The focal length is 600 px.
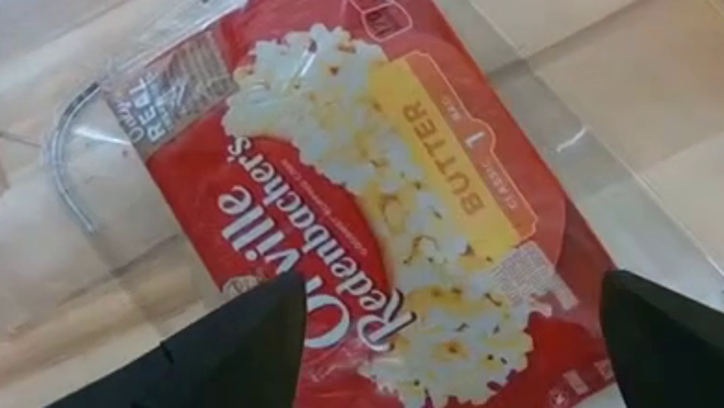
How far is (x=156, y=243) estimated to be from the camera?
0.205 metres

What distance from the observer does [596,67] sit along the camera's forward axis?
0.189 m

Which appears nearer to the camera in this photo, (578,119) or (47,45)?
(578,119)

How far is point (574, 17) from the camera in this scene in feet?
0.628

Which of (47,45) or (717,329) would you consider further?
(47,45)

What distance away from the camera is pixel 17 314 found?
20.9 centimetres

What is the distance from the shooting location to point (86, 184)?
0.210 m

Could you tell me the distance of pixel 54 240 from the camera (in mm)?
210

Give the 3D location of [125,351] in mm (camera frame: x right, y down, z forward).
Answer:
(-77, 48, 203)

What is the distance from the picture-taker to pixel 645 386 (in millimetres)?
88

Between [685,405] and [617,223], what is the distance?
114mm

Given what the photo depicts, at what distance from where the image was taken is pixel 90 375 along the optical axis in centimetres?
20.4

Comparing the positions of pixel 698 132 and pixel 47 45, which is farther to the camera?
pixel 47 45

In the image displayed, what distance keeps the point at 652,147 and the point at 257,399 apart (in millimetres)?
154

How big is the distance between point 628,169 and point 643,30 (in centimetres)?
4.6

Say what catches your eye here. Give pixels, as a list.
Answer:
- popcorn bag [381,201]

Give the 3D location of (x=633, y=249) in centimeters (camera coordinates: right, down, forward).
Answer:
(8.5, 1.4, 18.2)

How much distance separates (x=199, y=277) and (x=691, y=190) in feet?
0.526
